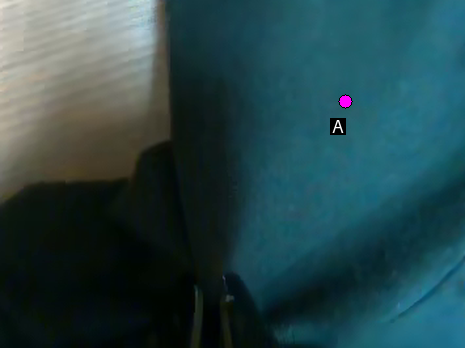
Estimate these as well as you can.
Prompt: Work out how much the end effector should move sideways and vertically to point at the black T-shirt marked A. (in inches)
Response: right by 1.6 and up by 1.0

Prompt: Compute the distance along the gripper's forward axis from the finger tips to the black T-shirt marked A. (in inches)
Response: 2.1

